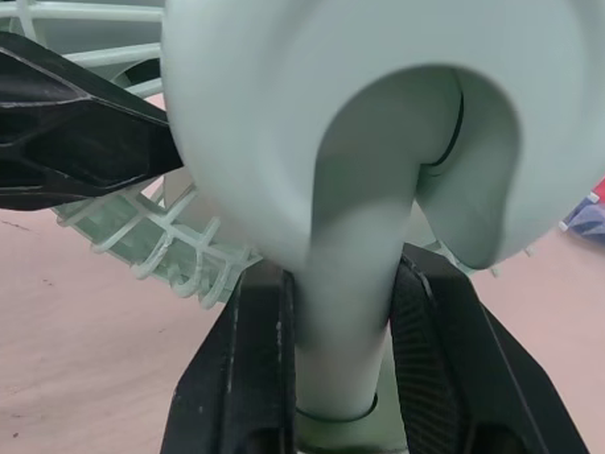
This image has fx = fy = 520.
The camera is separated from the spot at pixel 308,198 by 0.058 meters.
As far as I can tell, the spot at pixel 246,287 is 0.074 meters from the camera.
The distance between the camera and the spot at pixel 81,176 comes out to 0.081 meters.
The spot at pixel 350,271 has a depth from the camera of 0.078 meters.
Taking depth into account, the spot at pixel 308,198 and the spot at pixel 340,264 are 0.022 meters apart.
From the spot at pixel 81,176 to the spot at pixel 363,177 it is 0.045 meters.
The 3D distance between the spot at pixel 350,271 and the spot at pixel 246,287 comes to 0.016 meters.
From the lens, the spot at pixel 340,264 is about 0.077 meters away.
